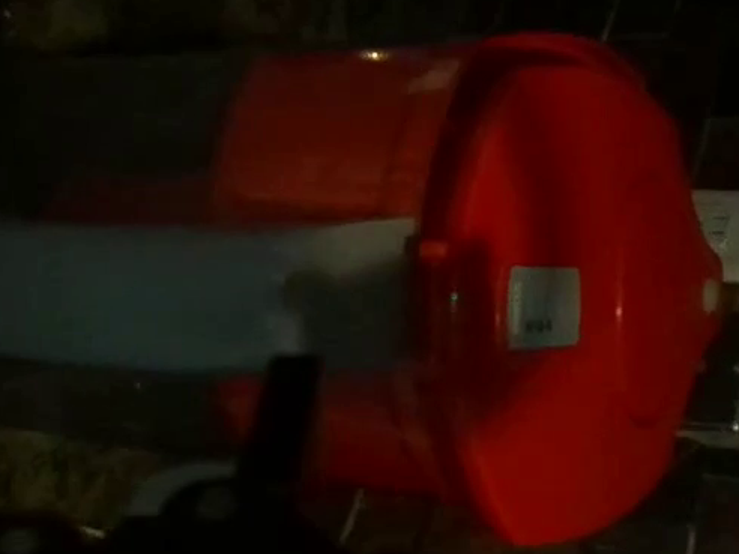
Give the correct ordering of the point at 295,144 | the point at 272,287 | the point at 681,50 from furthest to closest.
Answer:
the point at 681,50 → the point at 295,144 → the point at 272,287

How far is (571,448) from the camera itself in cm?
30.4

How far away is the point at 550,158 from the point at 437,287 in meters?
0.06

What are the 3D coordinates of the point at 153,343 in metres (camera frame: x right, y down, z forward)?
(-0.049, 0.015, 0.252)

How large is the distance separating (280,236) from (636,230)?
135 mm

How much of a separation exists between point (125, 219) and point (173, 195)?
0.054ft

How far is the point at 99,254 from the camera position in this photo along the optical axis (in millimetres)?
257

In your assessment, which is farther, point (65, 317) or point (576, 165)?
point (576, 165)

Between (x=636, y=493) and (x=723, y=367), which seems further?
(x=723, y=367)

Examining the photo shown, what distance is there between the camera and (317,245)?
0.25 m

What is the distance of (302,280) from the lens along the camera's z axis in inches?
9.64

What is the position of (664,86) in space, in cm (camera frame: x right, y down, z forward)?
(20.9, -13.5, 77.2)

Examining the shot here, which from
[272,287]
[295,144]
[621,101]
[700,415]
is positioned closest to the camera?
[272,287]

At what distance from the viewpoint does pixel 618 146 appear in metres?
0.33

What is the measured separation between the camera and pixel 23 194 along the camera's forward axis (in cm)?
34.3

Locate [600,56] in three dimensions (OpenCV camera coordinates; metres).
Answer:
(0.070, -0.067, 0.332)

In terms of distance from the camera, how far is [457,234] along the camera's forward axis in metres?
0.26

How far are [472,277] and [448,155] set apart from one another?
3.1 centimetres

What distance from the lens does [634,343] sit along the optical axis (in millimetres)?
334

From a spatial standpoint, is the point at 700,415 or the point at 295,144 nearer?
the point at 295,144

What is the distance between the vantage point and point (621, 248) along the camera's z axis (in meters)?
0.33
